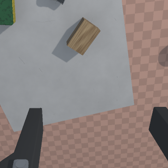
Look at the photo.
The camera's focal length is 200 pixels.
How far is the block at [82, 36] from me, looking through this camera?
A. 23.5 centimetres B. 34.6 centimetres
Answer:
B.
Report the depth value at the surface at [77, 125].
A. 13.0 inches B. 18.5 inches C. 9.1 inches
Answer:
B.
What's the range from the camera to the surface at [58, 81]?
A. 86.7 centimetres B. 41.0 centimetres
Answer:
B.
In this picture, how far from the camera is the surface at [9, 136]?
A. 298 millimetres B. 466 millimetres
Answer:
B.
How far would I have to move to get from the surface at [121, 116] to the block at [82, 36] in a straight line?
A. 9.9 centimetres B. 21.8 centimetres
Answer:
B.
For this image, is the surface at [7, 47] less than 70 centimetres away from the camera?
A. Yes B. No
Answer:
A.
